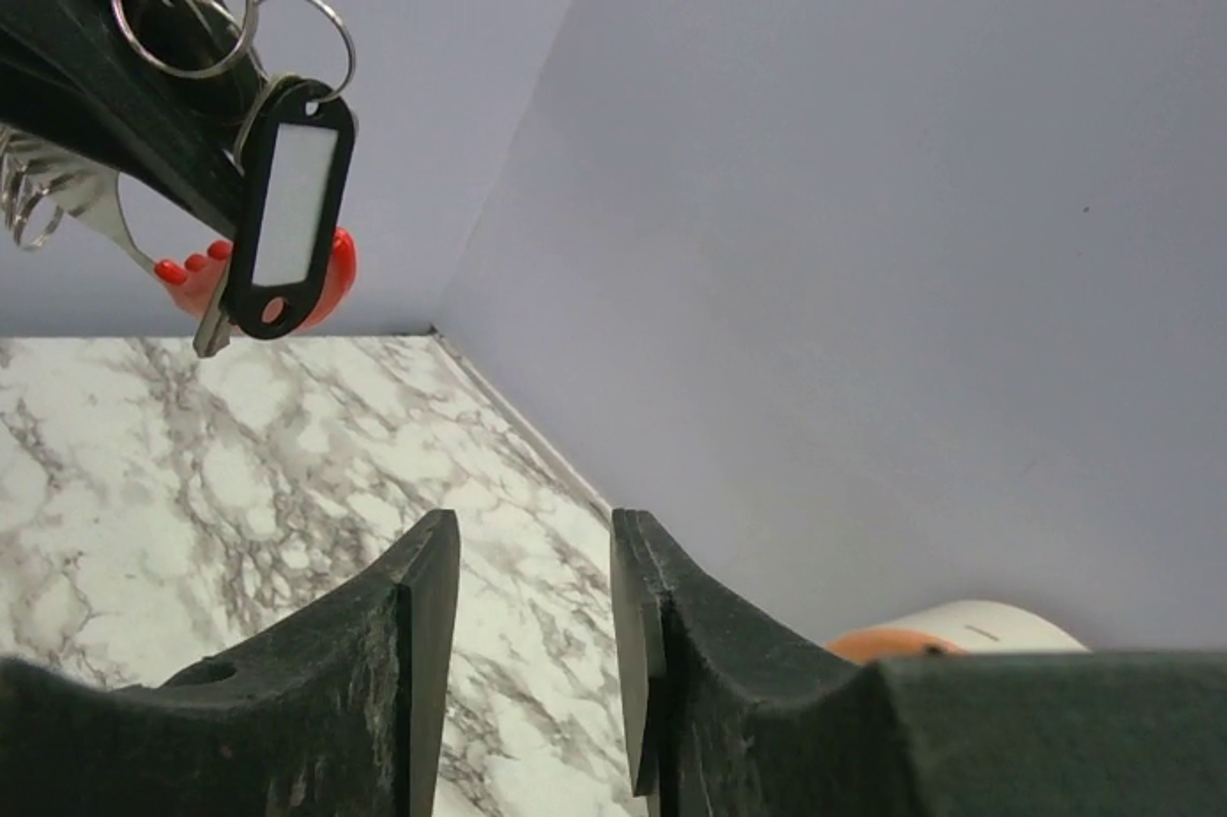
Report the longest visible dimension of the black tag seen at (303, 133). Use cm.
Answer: Looks like 4.7 cm.
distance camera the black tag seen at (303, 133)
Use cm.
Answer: Around 13.3 cm.
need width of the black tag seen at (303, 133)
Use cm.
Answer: Maybe 1.7 cm.
